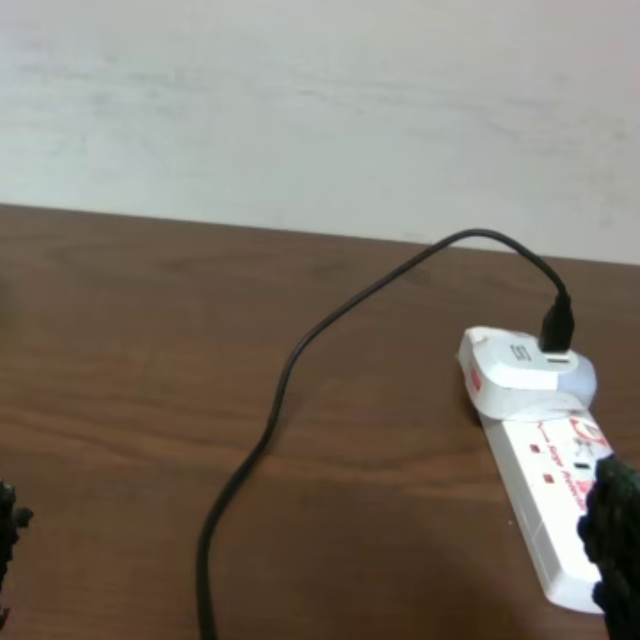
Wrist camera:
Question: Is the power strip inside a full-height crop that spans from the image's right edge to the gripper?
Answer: yes

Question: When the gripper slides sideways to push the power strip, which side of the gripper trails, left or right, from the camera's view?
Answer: left

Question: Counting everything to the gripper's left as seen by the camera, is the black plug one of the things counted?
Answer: no

